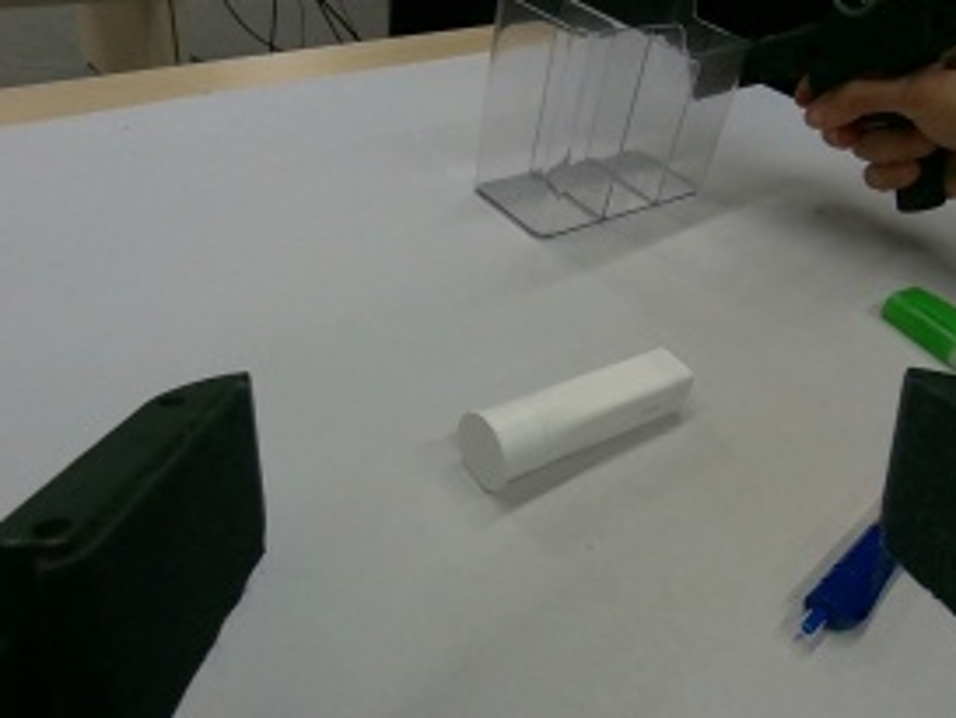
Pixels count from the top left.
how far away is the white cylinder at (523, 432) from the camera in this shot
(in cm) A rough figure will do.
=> roughly 24 cm
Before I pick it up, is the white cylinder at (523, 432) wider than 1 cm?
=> yep
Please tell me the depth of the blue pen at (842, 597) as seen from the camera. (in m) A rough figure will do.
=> roughly 0.23 m
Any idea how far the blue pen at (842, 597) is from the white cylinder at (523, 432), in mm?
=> roughly 107 mm
